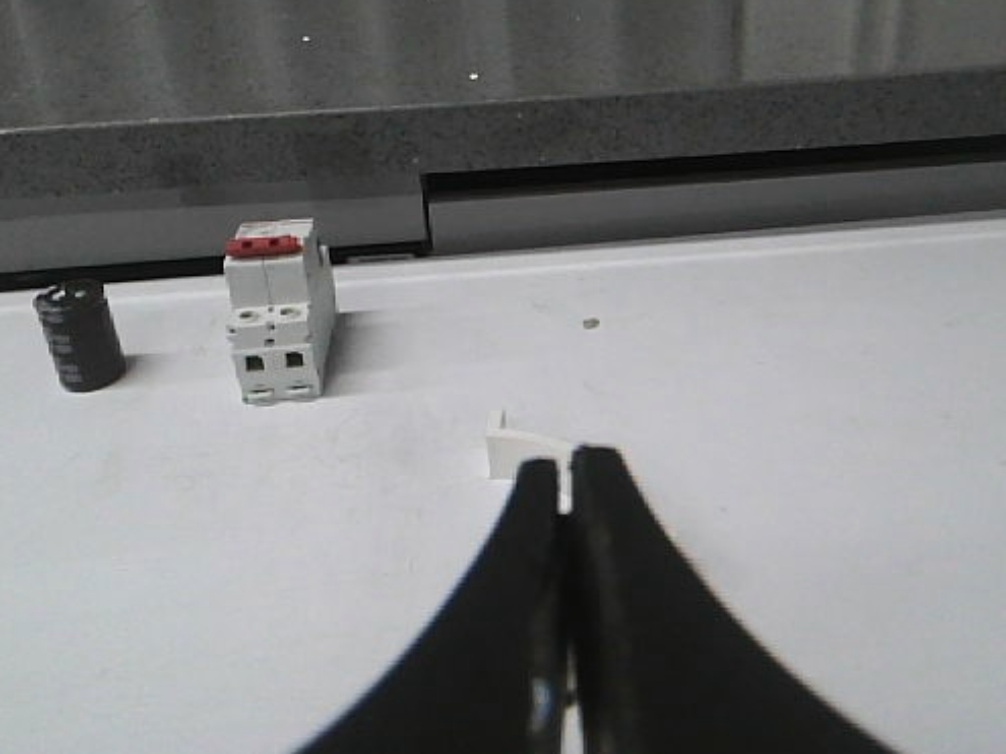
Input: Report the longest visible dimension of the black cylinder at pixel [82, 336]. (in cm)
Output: 5.2 cm.
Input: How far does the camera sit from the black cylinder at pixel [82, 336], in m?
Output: 0.468 m.
